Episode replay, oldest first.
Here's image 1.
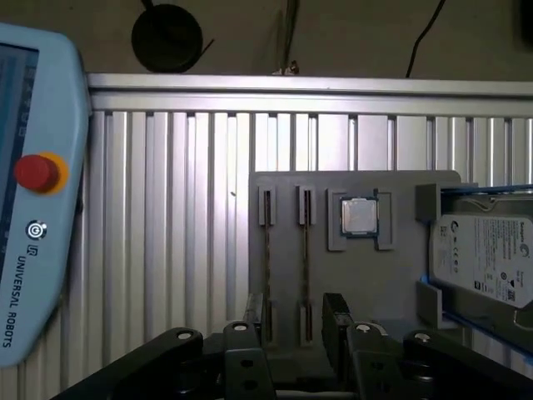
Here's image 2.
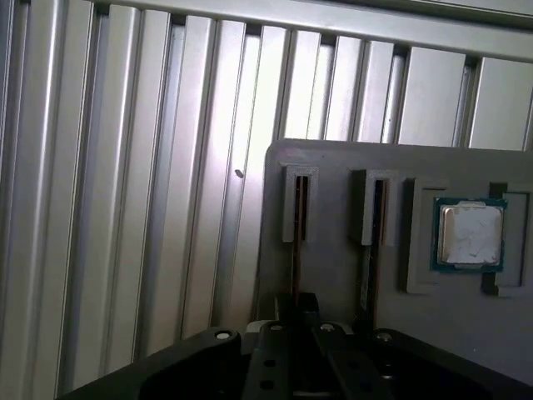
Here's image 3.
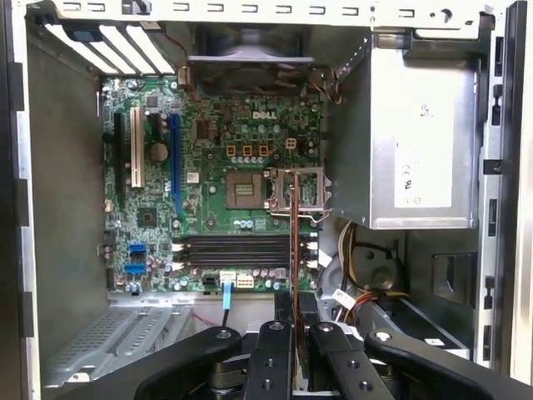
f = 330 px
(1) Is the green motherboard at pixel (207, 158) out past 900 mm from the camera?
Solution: no
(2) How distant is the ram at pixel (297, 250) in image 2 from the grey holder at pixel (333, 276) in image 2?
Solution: approximately 24 mm
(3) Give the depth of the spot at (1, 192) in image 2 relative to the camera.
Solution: approximately 171 mm
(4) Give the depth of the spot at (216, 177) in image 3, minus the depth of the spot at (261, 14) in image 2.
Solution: 203 mm
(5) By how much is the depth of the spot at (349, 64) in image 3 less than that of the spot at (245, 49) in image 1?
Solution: 864 mm
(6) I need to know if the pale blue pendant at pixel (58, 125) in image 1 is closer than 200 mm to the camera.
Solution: no
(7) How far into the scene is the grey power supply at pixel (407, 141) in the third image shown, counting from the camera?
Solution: approximately 235 mm
